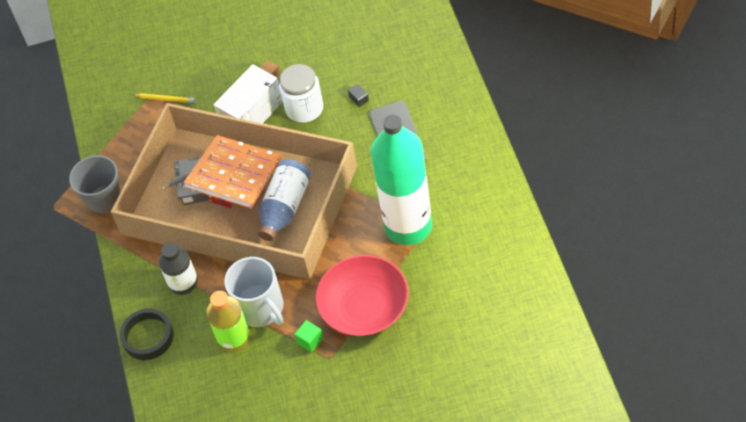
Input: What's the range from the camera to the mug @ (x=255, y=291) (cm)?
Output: 261 cm
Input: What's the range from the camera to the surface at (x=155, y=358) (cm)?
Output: 256 cm
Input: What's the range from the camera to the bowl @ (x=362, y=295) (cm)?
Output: 258 cm
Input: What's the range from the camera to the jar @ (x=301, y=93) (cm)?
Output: 274 cm
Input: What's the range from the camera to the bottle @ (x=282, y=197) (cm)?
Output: 264 cm
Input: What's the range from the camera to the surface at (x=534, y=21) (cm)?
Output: 404 cm
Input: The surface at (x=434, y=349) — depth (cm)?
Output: 251 cm
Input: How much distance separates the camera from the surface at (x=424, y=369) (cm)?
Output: 249 cm
